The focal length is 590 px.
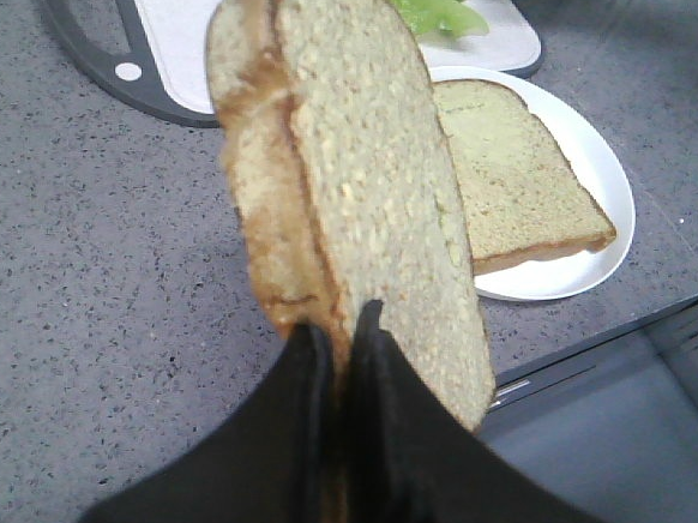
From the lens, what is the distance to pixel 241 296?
12.31 inches

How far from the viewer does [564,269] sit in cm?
36.1

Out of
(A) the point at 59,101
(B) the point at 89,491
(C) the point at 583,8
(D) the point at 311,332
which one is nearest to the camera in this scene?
(D) the point at 311,332

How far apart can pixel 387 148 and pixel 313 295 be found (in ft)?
0.163

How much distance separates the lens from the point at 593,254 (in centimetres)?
36.9

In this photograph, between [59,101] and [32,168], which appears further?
[59,101]

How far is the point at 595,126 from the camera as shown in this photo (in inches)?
17.53

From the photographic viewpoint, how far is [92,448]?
262 mm

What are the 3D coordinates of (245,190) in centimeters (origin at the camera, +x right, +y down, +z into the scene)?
(-2.0, -1.3, 11.0)

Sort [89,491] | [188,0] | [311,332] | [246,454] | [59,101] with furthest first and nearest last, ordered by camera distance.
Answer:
1. [188,0]
2. [59,101]
3. [89,491]
4. [311,332]
5. [246,454]

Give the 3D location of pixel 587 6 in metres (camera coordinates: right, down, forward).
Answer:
(0.216, -0.231, 0.529)

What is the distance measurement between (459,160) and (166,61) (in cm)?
19.8

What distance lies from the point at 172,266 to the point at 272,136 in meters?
0.221

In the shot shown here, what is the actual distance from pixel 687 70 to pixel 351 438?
0.540 metres

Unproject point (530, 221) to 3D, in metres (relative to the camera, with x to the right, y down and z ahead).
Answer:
(0.109, -0.024, 0.354)

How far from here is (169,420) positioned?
10.81 inches

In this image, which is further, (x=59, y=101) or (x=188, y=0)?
(x=188, y=0)

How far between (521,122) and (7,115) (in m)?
0.317

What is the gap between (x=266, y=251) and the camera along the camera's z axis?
11.0cm

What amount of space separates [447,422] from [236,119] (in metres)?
0.066

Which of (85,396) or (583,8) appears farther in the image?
(583,8)

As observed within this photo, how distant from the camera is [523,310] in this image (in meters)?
0.347

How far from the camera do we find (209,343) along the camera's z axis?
0.296m
